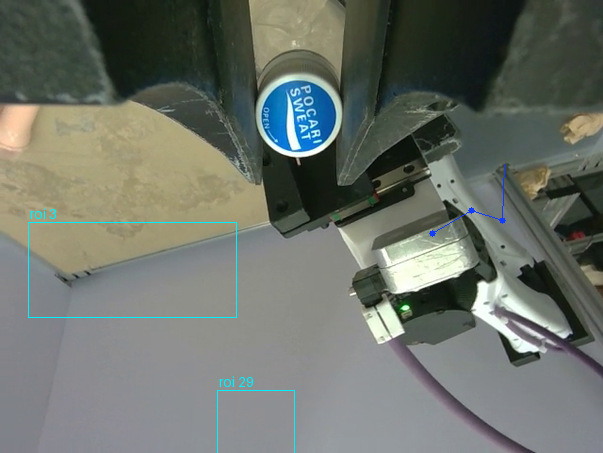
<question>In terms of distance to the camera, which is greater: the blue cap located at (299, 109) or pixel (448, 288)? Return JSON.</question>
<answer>{"estimate": "pixel (448, 288)"}</answer>
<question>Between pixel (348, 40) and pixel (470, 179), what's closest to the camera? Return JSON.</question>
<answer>{"estimate": "pixel (348, 40)"}</answer>
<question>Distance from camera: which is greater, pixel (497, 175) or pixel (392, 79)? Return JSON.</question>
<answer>{"estimate": "pixel (497, 175)"}</answer>
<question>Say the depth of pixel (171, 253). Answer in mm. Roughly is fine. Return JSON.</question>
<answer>{"estimate_mm": 892}</answer>
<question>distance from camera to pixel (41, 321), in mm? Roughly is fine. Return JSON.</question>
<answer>{"estimate_mm": 776}</answer>
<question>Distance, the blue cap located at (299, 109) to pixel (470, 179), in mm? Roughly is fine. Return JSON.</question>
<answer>{"estimate_mm": 804}</answer>
